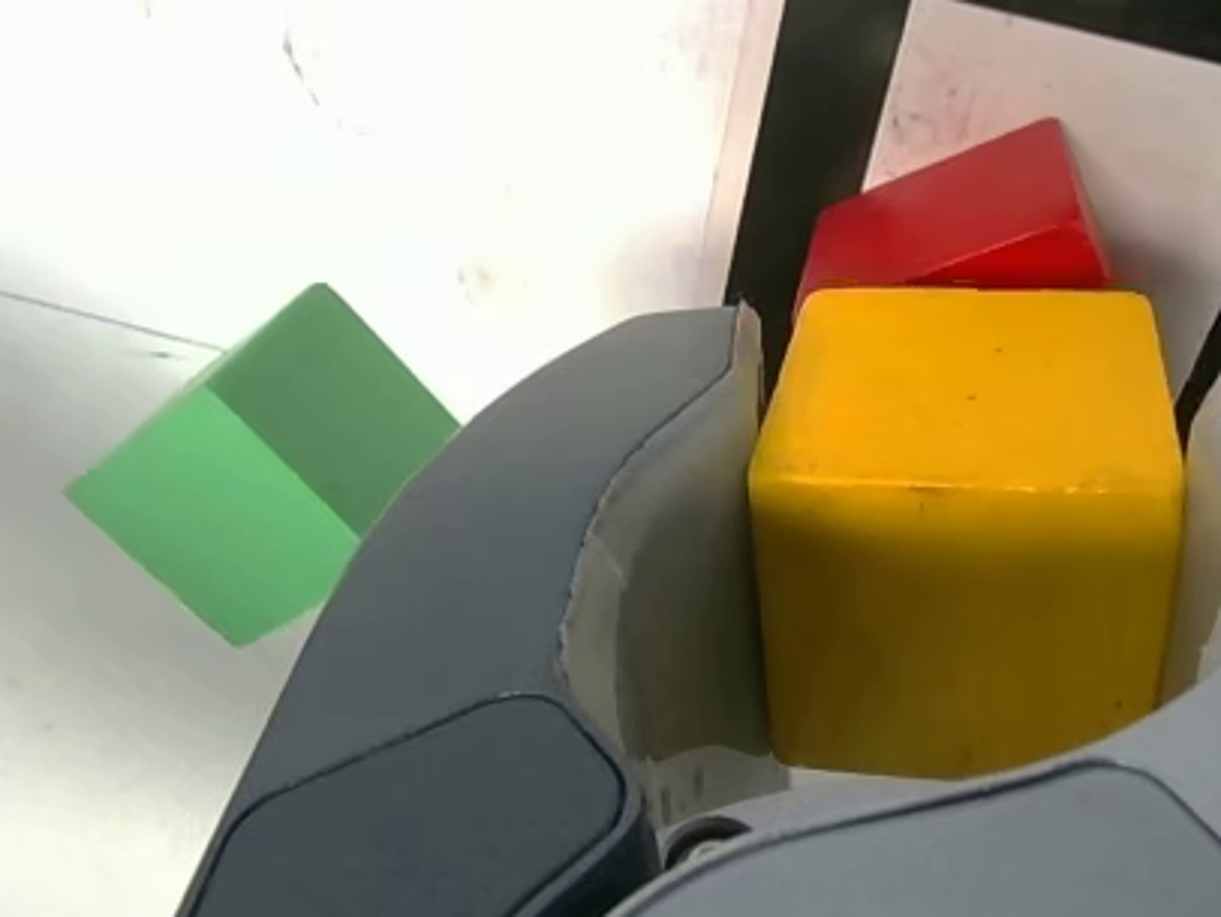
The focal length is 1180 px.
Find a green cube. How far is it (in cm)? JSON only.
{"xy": [257, 479], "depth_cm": 18.4}
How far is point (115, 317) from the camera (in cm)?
22.1
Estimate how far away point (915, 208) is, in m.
0.172
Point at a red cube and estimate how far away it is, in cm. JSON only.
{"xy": [996, 214], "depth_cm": 15.8}
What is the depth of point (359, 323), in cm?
21.3
